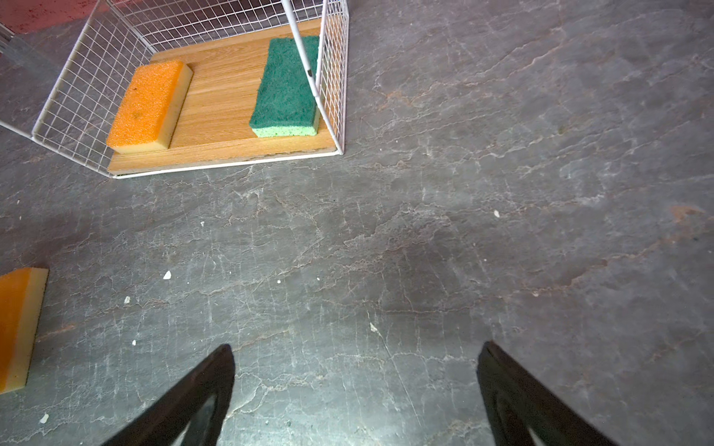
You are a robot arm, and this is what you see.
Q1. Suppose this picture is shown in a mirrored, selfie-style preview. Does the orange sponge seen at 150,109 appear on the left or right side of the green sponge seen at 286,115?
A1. right

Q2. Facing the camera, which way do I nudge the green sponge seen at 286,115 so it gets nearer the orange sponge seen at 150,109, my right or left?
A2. right

